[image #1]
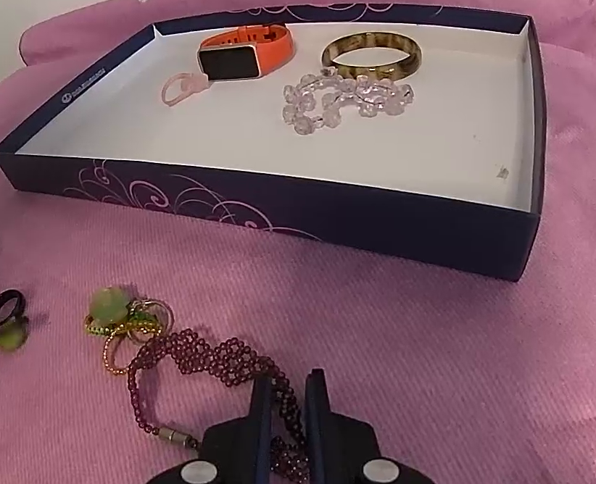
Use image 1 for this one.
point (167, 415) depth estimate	0.129 m.
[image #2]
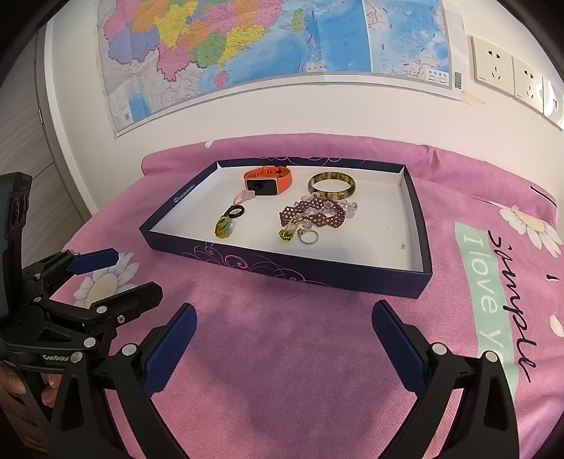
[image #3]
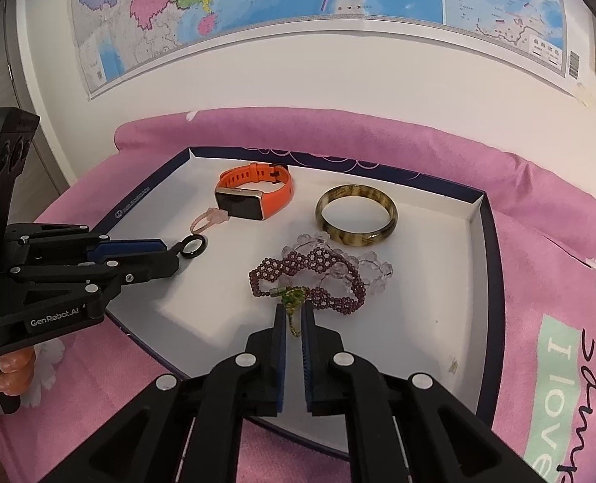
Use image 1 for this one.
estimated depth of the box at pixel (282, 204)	0.161 m.
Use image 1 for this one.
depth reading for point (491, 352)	0.124 m.
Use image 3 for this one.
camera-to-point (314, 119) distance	0.259 m.
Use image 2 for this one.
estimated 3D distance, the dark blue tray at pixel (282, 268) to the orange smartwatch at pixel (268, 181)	0.139 m.
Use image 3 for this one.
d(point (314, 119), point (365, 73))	0.078 m.
